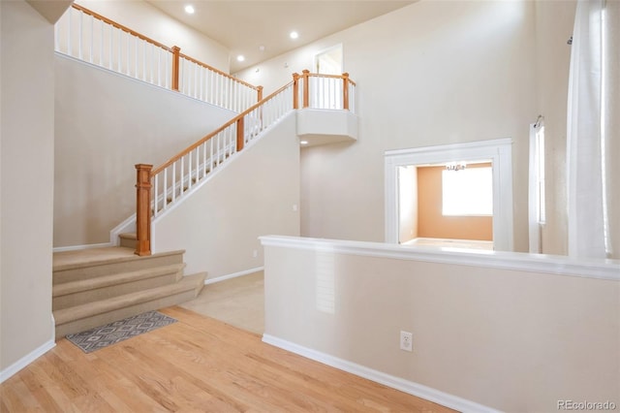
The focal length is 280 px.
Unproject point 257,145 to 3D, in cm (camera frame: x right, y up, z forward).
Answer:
(-93, 107, 503)

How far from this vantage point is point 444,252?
1.69 meters

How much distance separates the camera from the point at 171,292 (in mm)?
3410

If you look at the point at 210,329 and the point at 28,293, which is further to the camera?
the point at 210,329

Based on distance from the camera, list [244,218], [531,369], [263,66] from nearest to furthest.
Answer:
[531,369] < [244,218] < [263,66]

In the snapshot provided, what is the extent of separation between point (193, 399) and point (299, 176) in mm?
5139

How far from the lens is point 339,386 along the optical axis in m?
1.88

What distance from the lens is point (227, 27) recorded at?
6.47 metres

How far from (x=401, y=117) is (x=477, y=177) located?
4247 mm

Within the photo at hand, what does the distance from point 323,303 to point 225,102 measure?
5311mm

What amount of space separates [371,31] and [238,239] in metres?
5.15

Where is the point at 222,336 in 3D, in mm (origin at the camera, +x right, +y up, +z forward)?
(-805, -1196, 2611)

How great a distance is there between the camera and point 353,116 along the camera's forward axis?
604 centimetres

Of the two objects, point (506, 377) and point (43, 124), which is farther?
point (43, 124)

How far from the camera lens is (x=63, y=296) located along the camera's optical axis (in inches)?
108

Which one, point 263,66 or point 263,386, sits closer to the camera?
point 263,386

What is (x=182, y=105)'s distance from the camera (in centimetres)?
526

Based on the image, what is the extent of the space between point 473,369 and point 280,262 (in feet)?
4.92

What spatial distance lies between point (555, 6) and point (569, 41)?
974mm

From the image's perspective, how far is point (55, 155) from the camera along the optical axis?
3.79 metres

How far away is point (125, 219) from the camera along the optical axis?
4.51 m

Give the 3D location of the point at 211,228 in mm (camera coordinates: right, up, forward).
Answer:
(-1502, -333, 4348)

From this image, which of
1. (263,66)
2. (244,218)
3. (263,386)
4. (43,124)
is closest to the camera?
(263,386)
